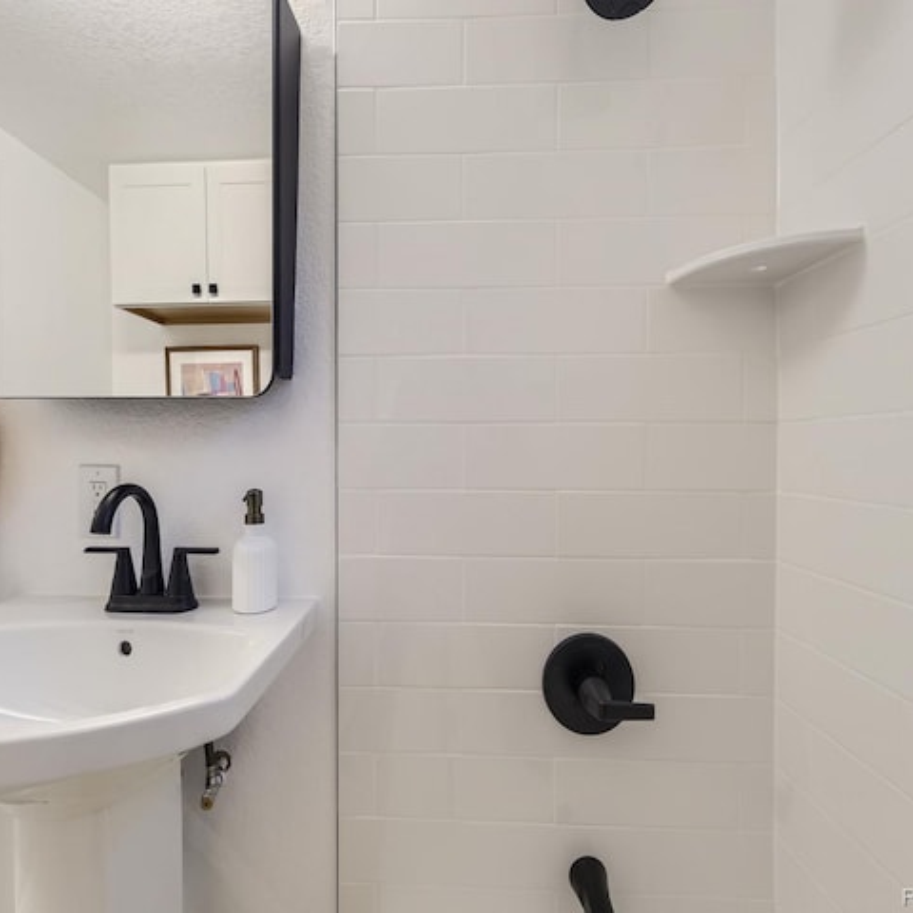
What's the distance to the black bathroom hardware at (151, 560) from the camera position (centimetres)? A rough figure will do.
111
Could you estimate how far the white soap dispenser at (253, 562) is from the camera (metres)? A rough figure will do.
1.07
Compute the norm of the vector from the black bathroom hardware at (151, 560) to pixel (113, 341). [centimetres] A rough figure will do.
34
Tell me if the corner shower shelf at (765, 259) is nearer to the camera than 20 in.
No
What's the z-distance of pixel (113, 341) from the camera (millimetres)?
1120
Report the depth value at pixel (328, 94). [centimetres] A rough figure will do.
115
